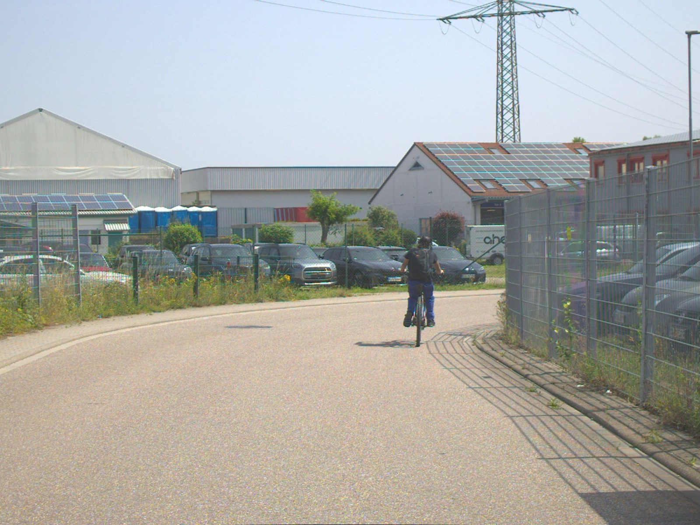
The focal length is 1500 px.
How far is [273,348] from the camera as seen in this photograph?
2067 centimetres

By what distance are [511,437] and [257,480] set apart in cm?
278

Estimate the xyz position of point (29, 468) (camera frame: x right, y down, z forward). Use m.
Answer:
(-2.08, 1.33, 9.72)

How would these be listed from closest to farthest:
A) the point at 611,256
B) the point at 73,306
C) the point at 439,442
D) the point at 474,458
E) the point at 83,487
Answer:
the point at 83,487, the point at 474,458, the point at 439,442, the point at 611,256, the point at 73,306

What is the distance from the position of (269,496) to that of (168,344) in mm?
12501

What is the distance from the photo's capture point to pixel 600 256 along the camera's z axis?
1562 cm

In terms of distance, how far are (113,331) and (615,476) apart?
15.4 m

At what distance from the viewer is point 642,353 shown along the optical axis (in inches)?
534

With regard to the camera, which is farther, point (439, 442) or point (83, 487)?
point (439, 442)

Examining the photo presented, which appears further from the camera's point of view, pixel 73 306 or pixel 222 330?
pixel 73 306

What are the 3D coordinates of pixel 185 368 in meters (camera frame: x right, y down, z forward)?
(-1.89, 1.22, 17.27)

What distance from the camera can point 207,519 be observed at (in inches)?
314

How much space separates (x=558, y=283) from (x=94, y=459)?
30.1 feet

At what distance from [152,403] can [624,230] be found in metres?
4.77

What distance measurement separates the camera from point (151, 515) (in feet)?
26.6

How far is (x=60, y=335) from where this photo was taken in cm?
2239

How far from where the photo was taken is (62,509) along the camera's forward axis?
833 cm

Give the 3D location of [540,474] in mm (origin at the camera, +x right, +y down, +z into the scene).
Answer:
(1235, 1367, 9729)

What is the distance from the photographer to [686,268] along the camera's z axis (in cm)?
1204

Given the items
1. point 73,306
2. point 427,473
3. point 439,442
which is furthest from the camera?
point 73,306

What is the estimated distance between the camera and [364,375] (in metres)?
16.7

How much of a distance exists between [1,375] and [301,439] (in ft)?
19.5

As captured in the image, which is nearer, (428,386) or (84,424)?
(84,424)
